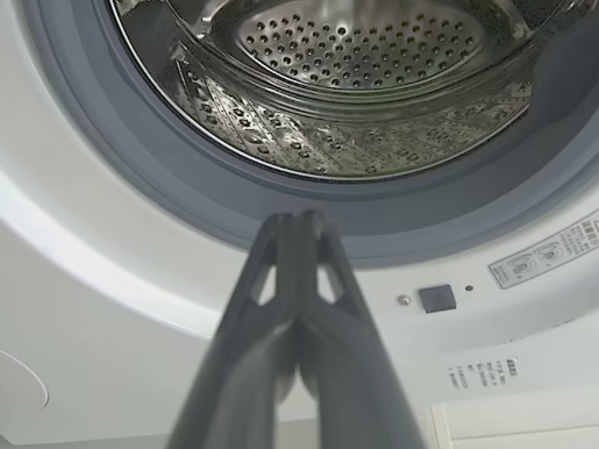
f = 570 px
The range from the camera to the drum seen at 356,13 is 66.2 cm.
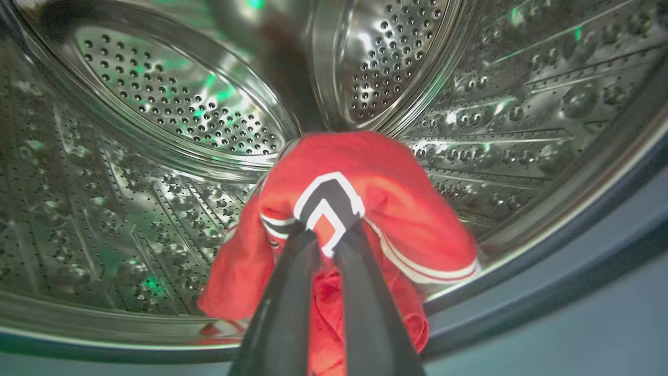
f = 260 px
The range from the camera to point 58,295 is 14.1 cm.
